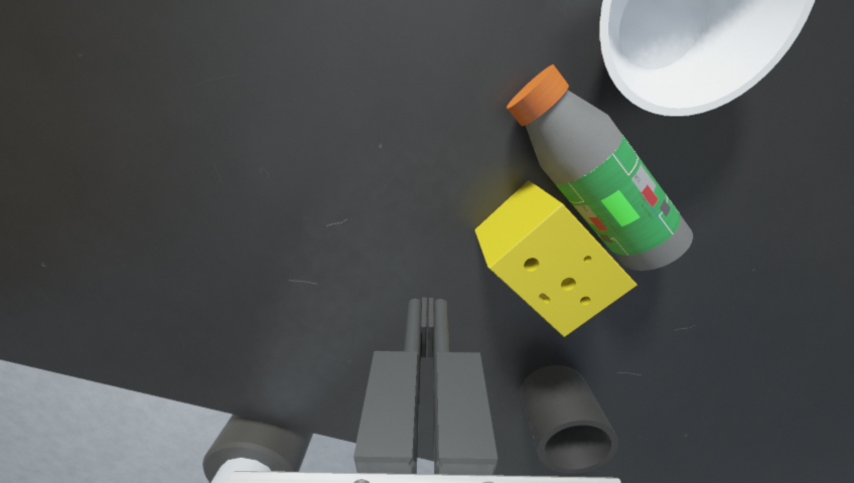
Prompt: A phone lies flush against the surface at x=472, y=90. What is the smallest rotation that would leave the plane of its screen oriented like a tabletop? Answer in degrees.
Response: around 0°

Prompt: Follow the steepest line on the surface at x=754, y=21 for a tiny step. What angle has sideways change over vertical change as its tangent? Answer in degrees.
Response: around 36°

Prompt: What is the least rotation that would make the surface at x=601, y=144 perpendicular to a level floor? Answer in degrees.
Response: around 76°

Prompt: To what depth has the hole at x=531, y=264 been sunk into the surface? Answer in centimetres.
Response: around 1.0 centimeters

